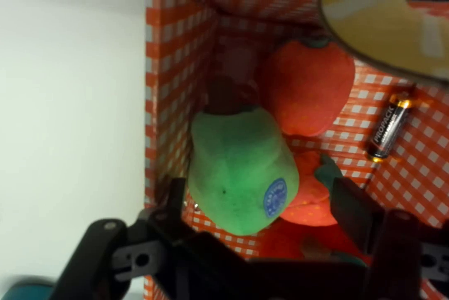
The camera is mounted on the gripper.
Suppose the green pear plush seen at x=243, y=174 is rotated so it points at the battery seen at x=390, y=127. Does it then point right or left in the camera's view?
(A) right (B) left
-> A
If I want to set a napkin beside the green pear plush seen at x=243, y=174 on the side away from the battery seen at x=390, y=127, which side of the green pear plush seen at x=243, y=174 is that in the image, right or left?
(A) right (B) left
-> B
